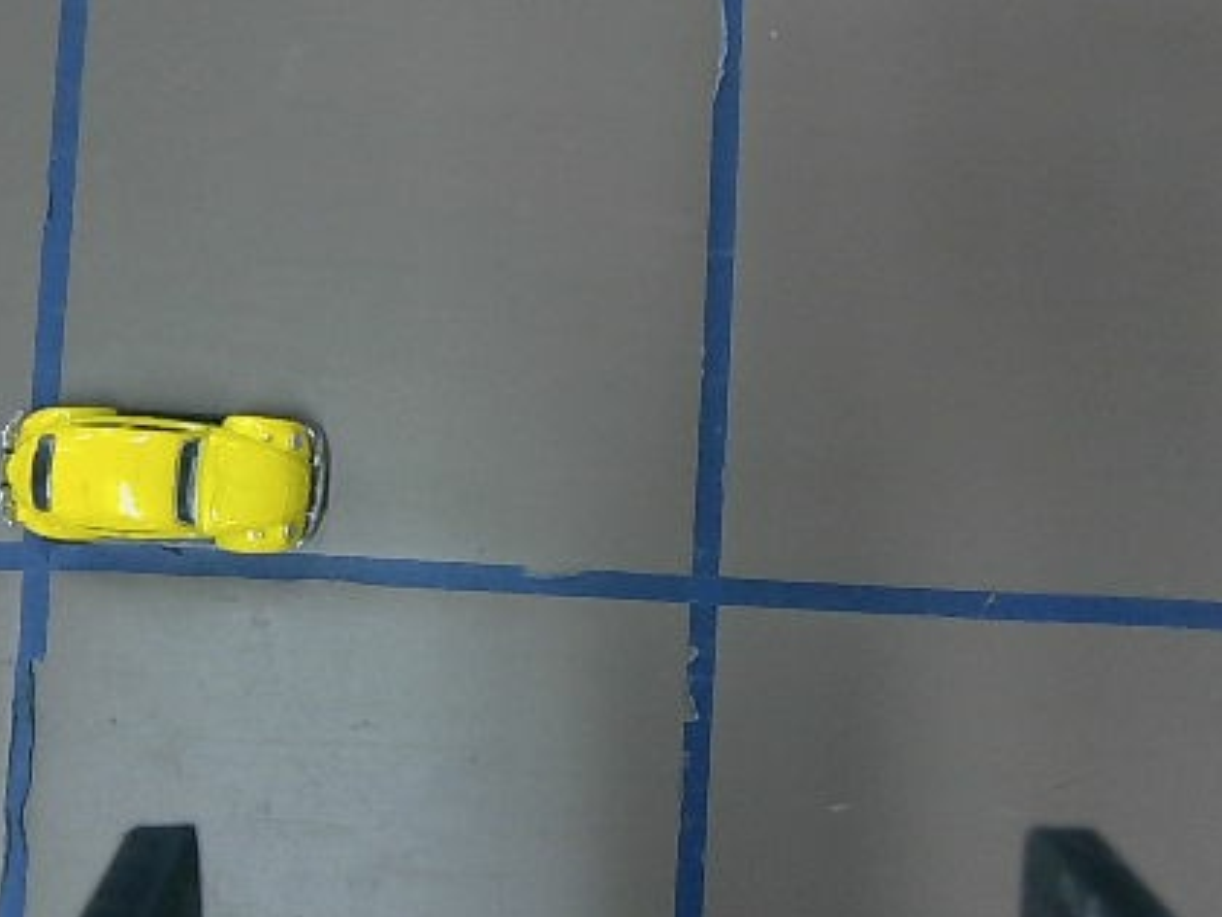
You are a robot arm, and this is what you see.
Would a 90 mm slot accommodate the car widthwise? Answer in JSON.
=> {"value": true}
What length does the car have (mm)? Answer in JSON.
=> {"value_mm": 110}
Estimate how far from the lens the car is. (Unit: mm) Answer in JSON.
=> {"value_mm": 453}
